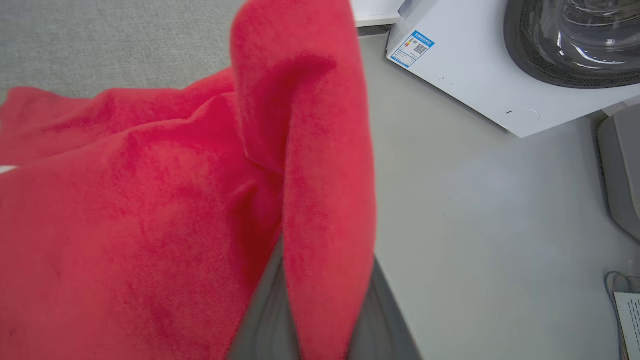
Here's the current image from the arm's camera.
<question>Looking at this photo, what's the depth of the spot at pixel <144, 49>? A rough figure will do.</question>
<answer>6 inches</answer>
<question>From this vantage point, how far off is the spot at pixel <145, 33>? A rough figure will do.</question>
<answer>6 inches</answer>
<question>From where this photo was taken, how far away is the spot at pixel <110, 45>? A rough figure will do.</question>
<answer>6 inches</answer>
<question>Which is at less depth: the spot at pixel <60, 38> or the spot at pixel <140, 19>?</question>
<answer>the spot at pixel <60, 38></answer>
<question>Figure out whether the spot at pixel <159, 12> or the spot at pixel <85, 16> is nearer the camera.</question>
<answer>the spot at pixel <85, 16></answer>
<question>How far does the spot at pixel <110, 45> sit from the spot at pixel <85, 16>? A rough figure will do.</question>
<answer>1 inch</answer>
